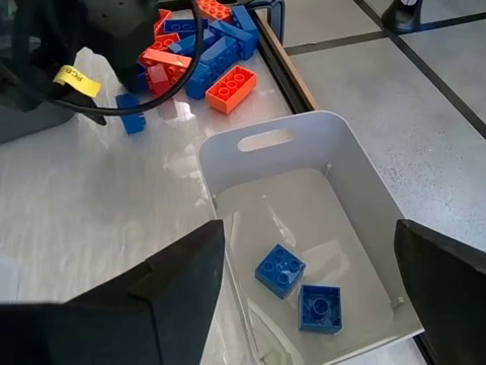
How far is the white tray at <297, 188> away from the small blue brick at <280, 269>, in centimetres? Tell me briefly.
Straight line: 9.7 cm.

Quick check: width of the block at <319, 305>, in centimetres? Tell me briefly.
I'd say 3.3 cm.

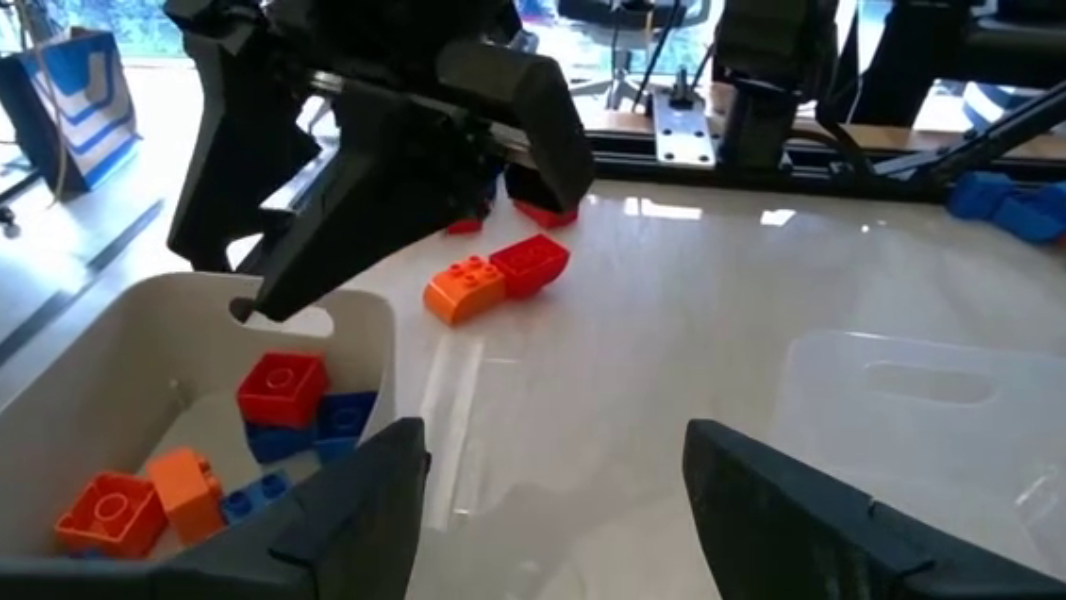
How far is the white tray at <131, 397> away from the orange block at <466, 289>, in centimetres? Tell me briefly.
Straight line: 20.0 cm.

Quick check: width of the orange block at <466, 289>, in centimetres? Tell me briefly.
I'd say 3.7 cm.

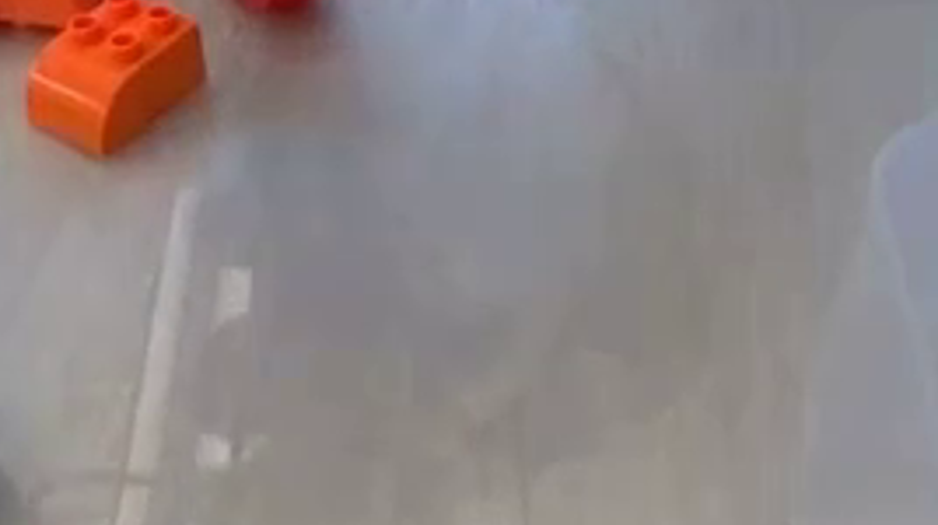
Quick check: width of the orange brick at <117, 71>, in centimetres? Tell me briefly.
I'd say 5.2 cm.

